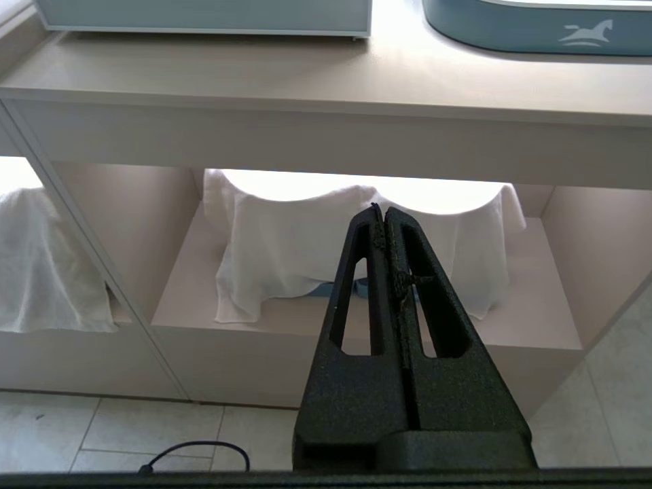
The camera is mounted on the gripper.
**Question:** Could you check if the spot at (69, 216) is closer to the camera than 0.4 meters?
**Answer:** nope

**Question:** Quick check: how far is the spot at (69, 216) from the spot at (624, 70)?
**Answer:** Just about 73.2 centimeters.

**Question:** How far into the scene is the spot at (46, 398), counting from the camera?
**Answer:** Maybe 117.8 centimeters.

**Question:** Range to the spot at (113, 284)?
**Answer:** Around 76.1 centimeters.

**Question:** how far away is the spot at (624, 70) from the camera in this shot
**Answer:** Depth: 48.2 centimeters.

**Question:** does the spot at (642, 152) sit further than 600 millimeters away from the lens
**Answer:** nope

